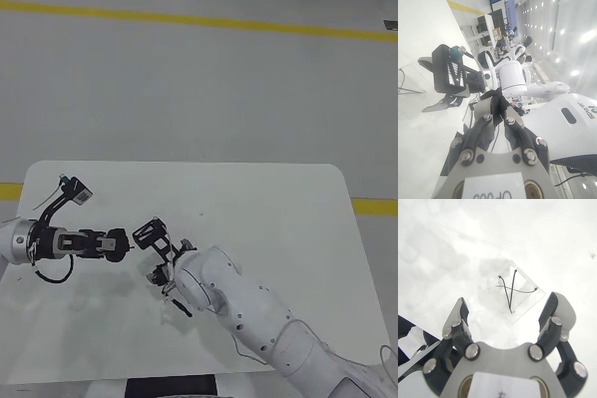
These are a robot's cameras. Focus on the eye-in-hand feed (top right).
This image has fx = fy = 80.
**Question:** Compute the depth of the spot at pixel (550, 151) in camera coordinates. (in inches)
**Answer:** That's 12.1 inches.

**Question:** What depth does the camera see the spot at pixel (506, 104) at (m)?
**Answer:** Estimated at 0.113 metres.

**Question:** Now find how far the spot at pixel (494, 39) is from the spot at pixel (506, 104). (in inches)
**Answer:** Just about 94.1 inches.

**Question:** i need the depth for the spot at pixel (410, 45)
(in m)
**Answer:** Its depth is about 0.279 metres.

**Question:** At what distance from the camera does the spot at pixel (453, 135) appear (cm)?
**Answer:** 37.7 centimetres from the camera.

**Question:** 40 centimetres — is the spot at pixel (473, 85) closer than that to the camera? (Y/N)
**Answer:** Y.

